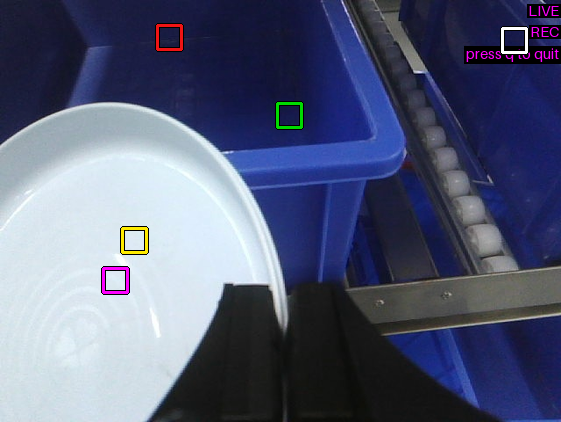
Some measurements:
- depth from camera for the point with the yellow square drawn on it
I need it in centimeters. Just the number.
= 15.7
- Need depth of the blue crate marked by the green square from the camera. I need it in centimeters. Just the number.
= 53.4
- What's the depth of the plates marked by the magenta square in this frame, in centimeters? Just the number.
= 15.5
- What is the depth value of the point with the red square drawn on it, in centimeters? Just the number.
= 64.0
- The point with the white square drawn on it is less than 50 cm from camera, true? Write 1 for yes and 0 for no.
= 1
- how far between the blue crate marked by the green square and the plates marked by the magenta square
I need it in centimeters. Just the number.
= 40.6
